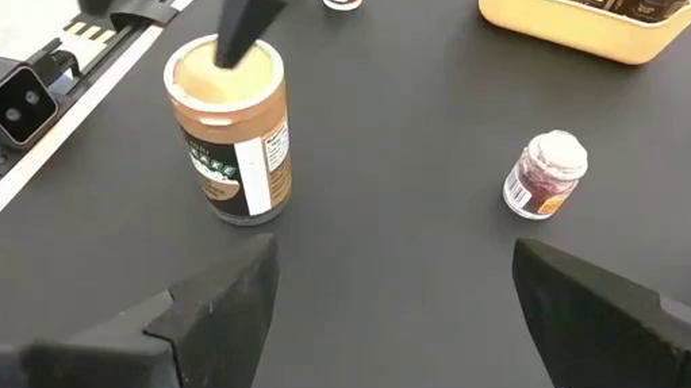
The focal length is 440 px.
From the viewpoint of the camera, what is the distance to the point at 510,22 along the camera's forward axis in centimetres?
41.9

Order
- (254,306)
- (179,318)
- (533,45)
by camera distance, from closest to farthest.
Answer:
(179,318) < (254,306) < (533,45)

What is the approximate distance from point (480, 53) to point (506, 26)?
4.7 centimetres

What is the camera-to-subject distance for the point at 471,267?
287mm

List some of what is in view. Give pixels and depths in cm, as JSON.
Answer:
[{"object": "tan lid", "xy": [225, 95], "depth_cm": 20.8}]

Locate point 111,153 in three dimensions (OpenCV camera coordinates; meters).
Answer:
(-0.170, -0.030, 0.321)

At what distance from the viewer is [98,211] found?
29.3 cm

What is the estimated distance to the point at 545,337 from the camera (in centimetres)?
9.1

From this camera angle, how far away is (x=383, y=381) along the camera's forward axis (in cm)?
24.5

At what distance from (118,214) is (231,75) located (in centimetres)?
14.2

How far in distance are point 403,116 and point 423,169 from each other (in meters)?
0.055

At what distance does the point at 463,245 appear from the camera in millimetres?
296

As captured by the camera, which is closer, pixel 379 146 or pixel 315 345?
pixel 315 345

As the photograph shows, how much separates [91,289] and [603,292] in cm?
27.5

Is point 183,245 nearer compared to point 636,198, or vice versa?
point 183,245

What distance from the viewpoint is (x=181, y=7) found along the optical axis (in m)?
0.420

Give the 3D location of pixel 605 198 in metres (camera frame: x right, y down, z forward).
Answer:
(0.198, 0.003, 0.325)

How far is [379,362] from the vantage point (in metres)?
0.251
